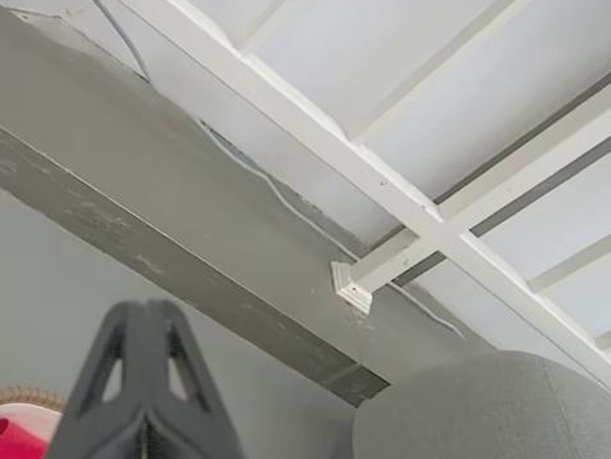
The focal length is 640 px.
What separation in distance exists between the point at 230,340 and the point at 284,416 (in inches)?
4.84

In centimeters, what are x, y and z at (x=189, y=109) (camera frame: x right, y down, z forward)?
(-18.7, -19.8, 104.2)

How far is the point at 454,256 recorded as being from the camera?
1.001m

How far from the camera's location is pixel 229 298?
838 millimetres

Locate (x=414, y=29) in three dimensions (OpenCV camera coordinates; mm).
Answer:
(142, -278, 983)

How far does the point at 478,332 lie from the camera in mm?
1382

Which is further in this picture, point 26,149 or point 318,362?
point 318,362

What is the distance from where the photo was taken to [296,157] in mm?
1120

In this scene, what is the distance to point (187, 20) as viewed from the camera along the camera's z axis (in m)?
0.740

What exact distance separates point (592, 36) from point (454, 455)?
2.253 feet

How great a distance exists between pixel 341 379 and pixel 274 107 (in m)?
0.402

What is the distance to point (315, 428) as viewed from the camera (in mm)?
886

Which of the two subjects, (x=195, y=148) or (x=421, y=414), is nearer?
(x=421, y=414)

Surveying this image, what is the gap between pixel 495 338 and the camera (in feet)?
4.547

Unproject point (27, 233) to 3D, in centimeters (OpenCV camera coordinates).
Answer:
(-31.7, 0.1, 69.0)

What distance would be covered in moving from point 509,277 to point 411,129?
0.953 feet

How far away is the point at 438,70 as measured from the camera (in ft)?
2.722

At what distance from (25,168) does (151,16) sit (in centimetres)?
22.9

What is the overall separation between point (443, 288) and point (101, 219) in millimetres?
760

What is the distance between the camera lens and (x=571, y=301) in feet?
3.790
